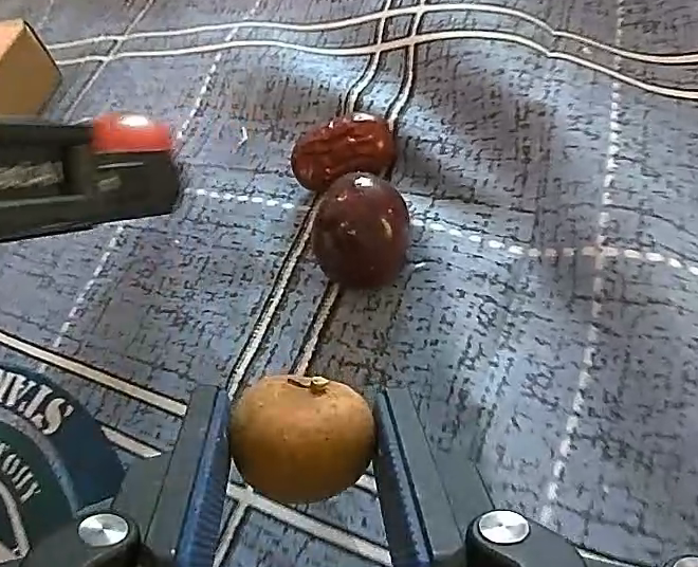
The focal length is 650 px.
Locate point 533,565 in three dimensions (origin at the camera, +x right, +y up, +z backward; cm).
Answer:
(2.4, -3.6, -7.4)

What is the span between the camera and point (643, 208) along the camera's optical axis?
0.489 ft

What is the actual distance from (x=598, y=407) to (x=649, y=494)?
0.024 meters

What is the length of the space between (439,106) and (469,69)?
0.015 m

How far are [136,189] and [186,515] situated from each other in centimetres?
10.3

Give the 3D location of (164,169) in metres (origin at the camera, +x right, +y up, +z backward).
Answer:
(-0.051, 0.031, -0.172)

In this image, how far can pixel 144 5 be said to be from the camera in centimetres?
29.8

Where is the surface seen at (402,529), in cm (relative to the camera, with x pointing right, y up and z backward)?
(0.8, -3.5, -8.8)

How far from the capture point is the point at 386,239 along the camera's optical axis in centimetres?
16.2

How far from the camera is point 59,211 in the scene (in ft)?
0.340

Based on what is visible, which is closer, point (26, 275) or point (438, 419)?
point (438, 419)

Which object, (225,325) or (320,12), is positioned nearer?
(225,325)

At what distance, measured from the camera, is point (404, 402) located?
116 millimetres

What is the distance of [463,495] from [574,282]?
0.257 feet

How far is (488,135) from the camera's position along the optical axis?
0.186 metres

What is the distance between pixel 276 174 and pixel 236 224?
2.3 centimetres

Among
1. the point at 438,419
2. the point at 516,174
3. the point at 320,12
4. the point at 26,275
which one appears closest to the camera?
the point at 438,419

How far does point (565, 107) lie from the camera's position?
17.0 centimetres

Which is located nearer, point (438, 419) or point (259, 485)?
point (259, 485)

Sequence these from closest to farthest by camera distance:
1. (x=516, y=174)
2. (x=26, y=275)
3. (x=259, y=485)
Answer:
(x=259, y=485) < (x=516, y=174) < (x=26, y=275)

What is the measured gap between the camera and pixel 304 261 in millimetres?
185

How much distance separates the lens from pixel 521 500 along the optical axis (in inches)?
5.07

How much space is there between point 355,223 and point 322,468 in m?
0.069
